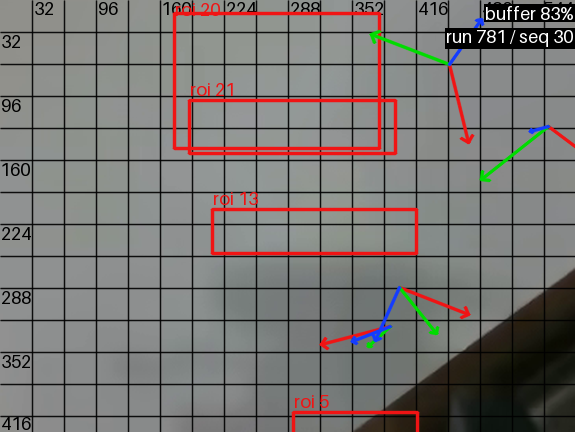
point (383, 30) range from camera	0.46 meters
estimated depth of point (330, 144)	0.46 meters
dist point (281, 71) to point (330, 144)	0.04 meters
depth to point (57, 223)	0.45 meters
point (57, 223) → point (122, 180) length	0.04 meters
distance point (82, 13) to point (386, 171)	0.16 meters
